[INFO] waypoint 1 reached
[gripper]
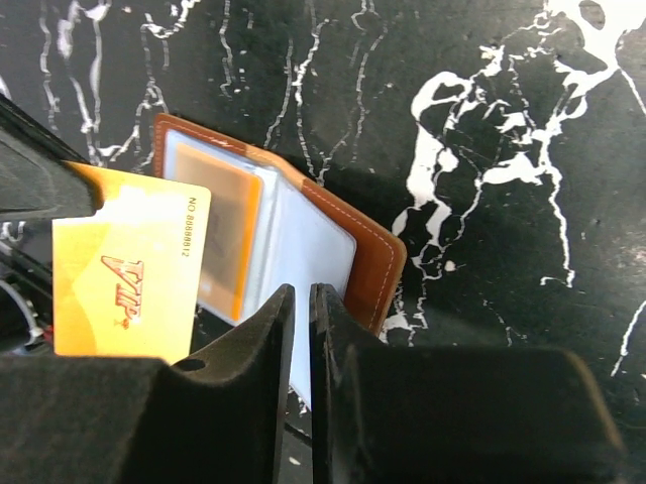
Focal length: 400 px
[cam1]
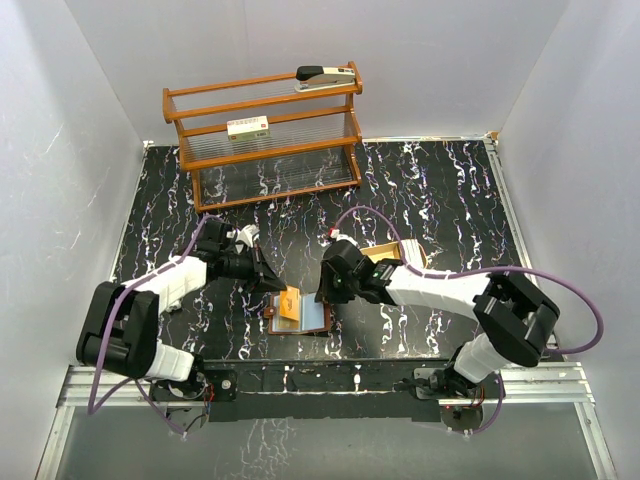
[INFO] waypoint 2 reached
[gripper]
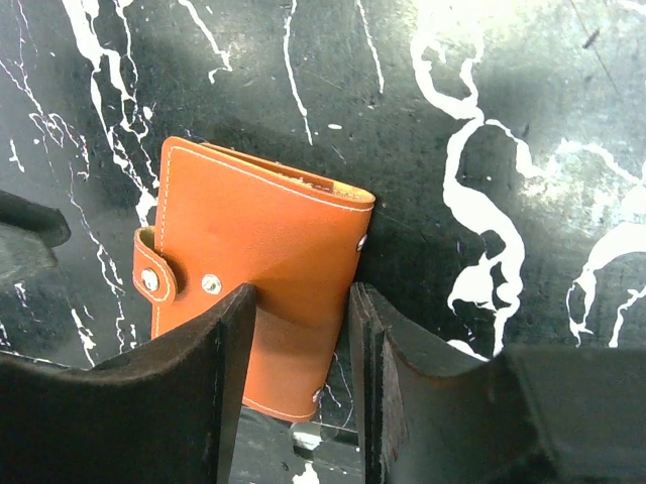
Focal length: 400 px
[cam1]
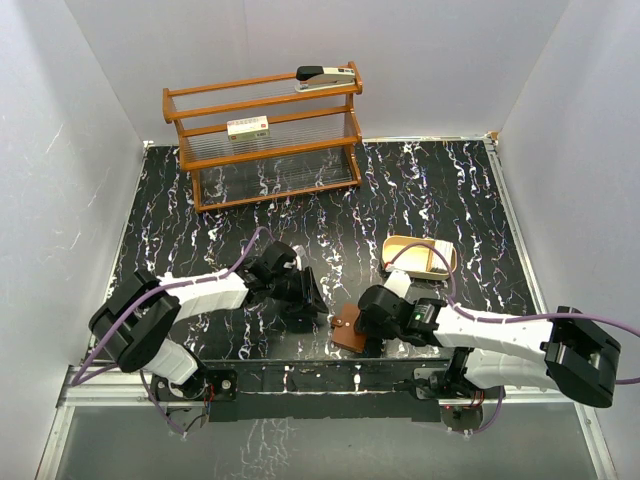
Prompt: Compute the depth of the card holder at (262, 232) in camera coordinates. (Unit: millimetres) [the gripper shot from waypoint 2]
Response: 136 mm.

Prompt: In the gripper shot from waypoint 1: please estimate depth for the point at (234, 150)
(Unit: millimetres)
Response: 188 mm.

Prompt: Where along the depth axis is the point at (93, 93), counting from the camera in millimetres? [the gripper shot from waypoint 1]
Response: 229 mm.

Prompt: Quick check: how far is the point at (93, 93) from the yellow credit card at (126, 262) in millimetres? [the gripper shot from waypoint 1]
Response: 136 mm.

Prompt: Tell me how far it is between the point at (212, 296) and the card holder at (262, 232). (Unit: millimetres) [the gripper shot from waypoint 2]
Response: 38 mm.

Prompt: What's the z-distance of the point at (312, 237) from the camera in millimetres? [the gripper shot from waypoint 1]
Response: 161 mm.

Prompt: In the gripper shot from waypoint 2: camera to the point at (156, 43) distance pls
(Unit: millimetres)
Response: 146 mm.

